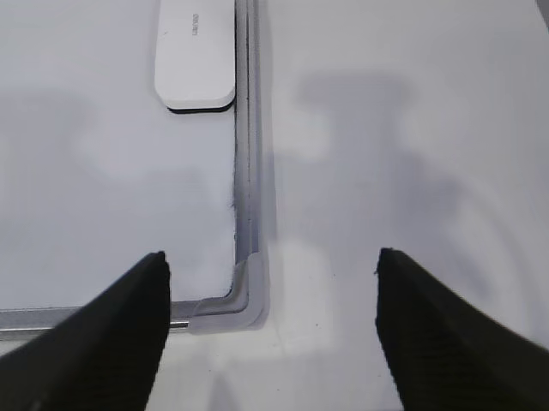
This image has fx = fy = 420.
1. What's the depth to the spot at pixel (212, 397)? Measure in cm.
26.2 centimeters
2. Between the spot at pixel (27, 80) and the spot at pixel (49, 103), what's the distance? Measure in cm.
3.4 centimeters
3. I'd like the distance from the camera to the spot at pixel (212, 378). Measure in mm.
267 millimeters
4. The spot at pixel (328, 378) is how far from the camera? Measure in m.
0.268 meters
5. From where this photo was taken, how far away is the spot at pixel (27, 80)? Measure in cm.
35.9 centimeters
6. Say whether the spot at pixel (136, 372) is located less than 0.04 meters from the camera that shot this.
no
